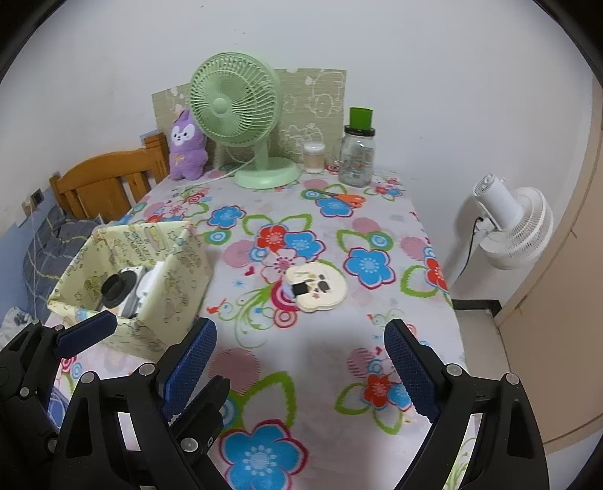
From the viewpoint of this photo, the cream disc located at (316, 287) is 29.1 cm away.
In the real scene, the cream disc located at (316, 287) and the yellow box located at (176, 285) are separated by 16.7 cm, point to point.
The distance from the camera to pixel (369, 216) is 43.4 cm.
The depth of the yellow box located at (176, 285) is 22.7 cm.
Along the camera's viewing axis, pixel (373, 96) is 48.0 cm out.
